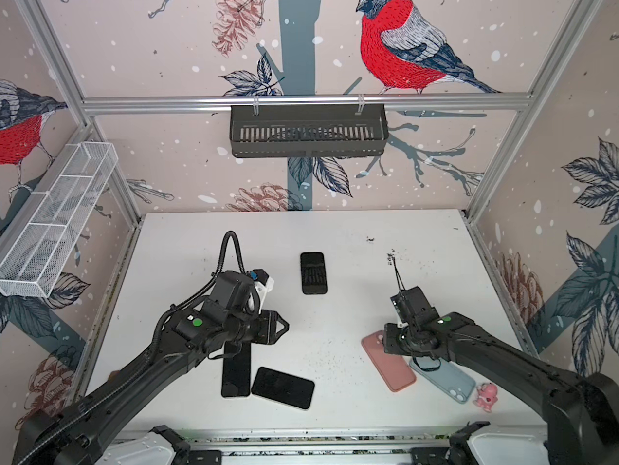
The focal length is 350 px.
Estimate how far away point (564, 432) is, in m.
0.424
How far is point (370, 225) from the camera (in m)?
1.202
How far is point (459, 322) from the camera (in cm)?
63.5
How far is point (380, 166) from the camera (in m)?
1.141
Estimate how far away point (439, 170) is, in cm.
114.9
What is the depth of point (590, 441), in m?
0.417
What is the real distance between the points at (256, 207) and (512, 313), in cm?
87.2
